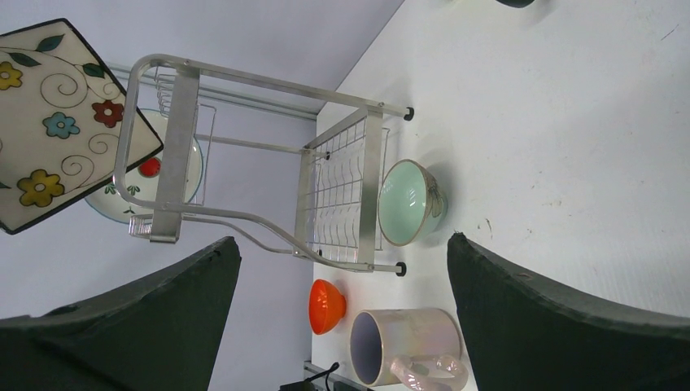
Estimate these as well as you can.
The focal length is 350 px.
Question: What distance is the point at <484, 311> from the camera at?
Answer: 108 mm

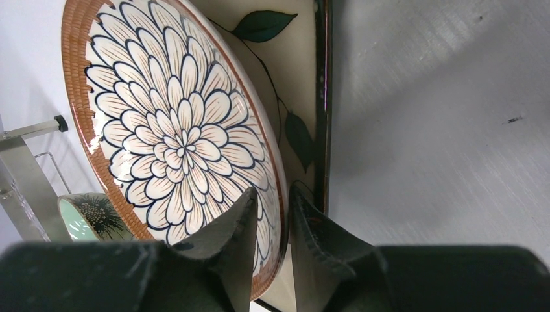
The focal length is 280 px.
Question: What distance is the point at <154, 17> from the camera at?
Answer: 150 mm

